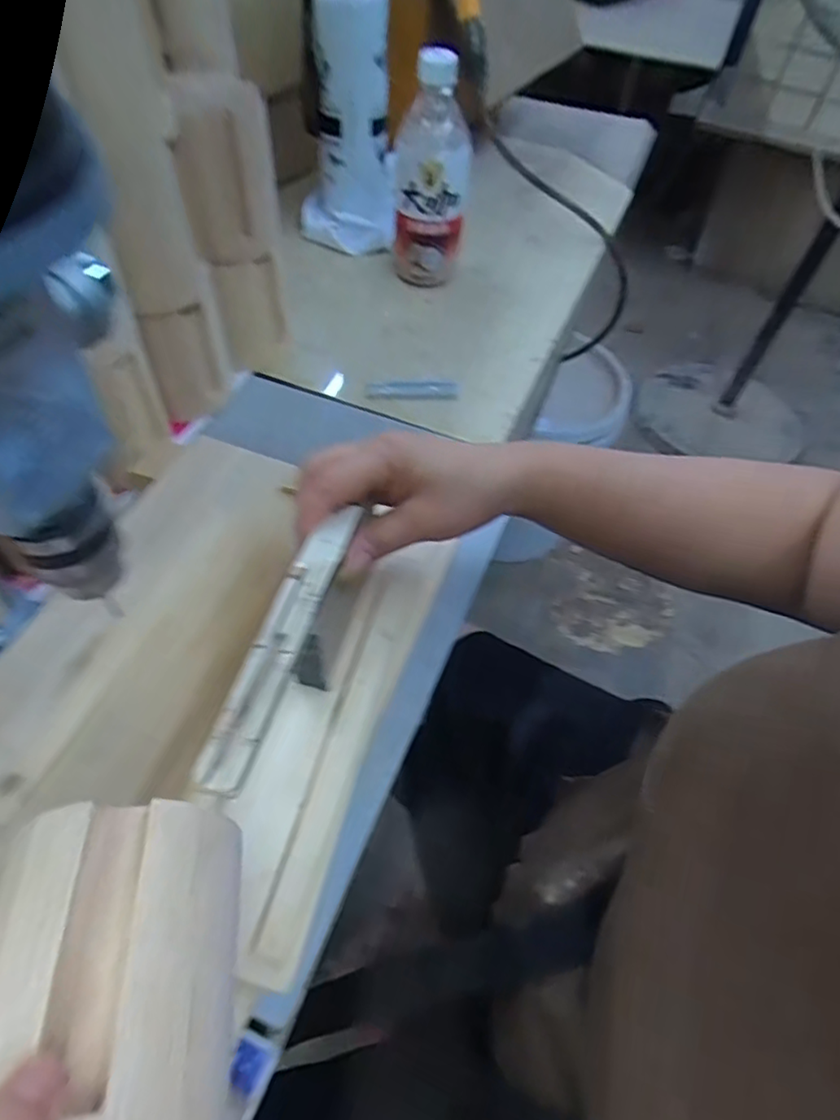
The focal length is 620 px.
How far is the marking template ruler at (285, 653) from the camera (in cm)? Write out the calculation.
Edges: (346, 508), (212, 795)
Physical size ≈ 13.9 cm
Apparent size = √((346 - 212)² + (795 - 508)²) = 317 px
Depth = focal length · physical size / apparent size = 620 · 13.9 / 317 = 27.2 cm
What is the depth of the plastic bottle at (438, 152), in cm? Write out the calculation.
Edges: (435, 46), (432, 286)
Physical size ≈ 22.4 cm
Apparent size = √((435 - 432)² + (286 - 46)²) = 240 px
Depth = focal length · physical size / apparent size = 620 · 22.4 / 240 = 57.9 cm
